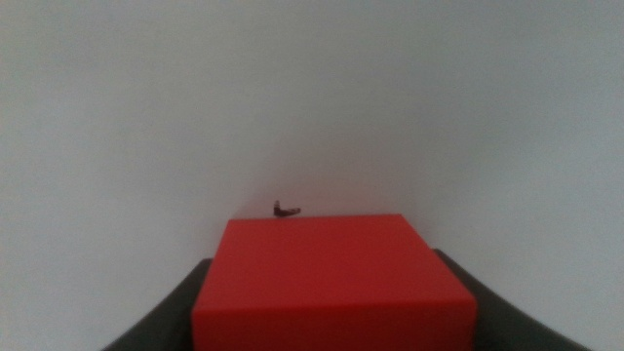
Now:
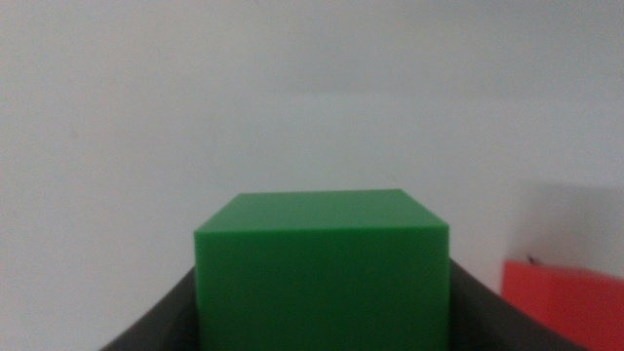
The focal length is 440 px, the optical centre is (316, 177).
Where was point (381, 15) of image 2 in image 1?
out of view
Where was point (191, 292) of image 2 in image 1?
on the gripper
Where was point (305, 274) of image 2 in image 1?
moved
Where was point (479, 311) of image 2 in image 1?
on the gripper
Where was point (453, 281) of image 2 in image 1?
on the gripper
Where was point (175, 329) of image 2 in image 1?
on the gripper
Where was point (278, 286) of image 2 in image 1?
moved
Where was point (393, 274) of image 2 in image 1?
moved
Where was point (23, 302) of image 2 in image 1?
out of view
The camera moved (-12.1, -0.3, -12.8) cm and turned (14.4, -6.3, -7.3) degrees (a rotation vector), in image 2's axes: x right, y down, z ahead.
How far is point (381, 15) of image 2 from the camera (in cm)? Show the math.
Match in image 1: out of view, so can't triangulate
Depth ≈ 24.6 cm
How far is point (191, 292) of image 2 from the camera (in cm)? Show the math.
Match in image 1: it moves with the camera, so can't triangulate
Depth ≈ 9.6 cm
